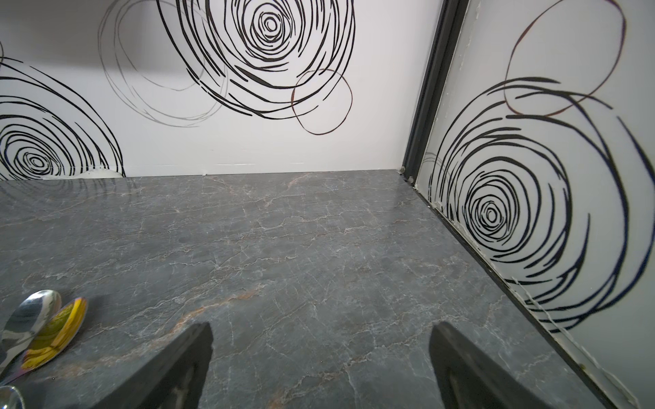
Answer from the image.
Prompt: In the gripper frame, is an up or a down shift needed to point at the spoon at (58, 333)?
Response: down

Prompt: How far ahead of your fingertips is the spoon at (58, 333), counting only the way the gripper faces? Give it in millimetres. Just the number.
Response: 63

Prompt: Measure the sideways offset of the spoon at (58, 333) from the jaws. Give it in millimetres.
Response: 223 left

